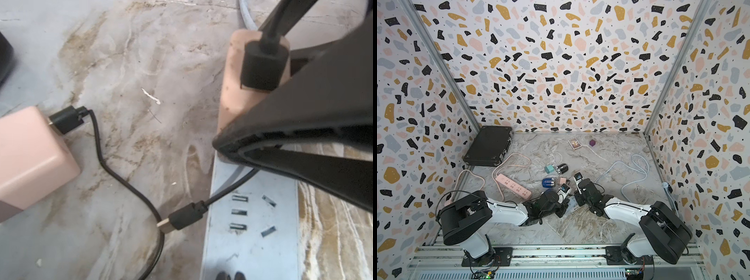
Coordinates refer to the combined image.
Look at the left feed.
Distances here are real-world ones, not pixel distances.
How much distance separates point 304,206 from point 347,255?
0.033m

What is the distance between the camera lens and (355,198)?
67mm

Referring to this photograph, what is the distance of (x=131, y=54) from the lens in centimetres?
19.5

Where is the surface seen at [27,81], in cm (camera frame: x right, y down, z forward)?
(-10.5, -3.7, 18.8)

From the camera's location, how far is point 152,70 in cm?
18.7

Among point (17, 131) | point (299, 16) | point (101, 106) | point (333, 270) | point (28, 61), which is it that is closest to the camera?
point (299, 16)

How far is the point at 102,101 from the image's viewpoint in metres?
0.176

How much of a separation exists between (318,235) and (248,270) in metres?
0.058

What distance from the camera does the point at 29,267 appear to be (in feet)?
0.433

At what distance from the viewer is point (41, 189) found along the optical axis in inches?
5.33

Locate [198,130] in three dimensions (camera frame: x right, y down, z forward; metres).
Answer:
(0.010, -0.006, 0.161)

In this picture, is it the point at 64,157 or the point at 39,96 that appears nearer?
the point at 64,157

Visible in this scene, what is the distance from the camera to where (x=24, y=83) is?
7.37 inches

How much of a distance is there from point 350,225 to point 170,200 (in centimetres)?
10.9

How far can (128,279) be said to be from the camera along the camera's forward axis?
12.4 cm

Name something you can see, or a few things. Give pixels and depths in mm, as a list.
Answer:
- pink charger (15, 160): 131 mm
- power strip (249, 251): 99 mm

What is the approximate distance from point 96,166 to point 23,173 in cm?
3.5

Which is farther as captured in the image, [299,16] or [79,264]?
[79,264]
